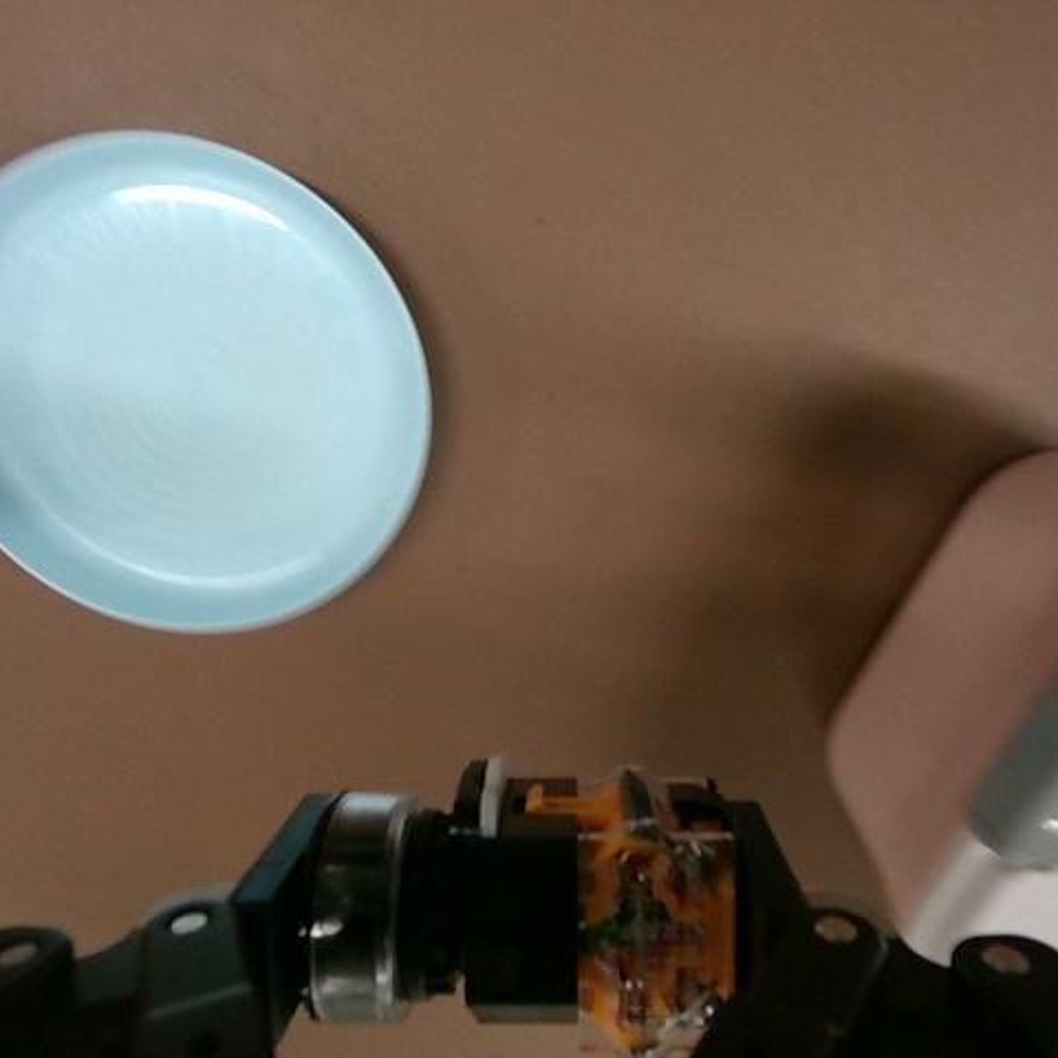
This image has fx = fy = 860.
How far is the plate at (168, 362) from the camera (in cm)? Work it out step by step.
Actual size ≈ 18.6 cm
Edges: (168, 135), (168, 627)
Size in pixels = 627 - 135 = 492 px
Distance = focal length · actual size / size in pixels = 860 · 18.6 / 492 = 32.5 cm
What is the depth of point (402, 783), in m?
0.397
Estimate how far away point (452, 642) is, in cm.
37.7
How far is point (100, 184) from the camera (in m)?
0.297
